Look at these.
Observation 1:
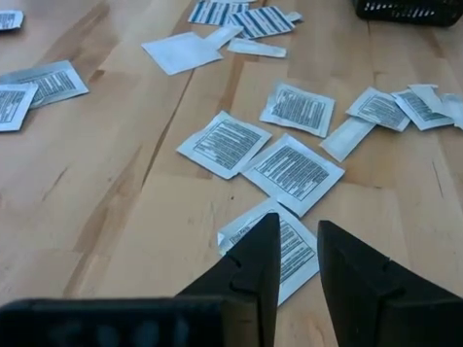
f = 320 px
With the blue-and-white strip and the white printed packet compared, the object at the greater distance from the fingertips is the blue-and-white strip.
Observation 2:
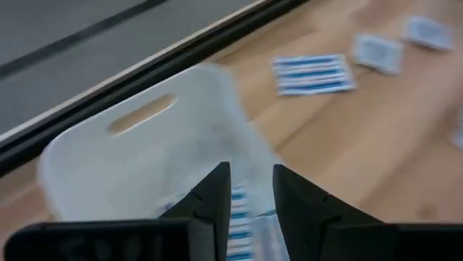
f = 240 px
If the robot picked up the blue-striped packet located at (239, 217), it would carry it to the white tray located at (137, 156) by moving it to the left in the frame.
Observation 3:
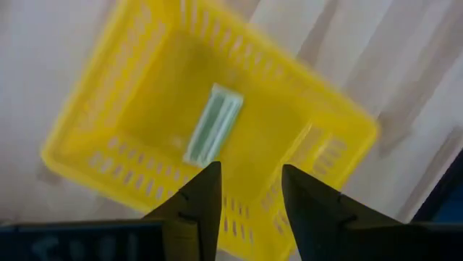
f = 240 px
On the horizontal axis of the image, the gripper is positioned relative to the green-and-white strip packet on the right.
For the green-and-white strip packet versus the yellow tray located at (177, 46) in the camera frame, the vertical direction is down.
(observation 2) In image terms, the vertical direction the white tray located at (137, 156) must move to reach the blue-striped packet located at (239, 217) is down.
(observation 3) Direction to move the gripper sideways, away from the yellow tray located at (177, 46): right.
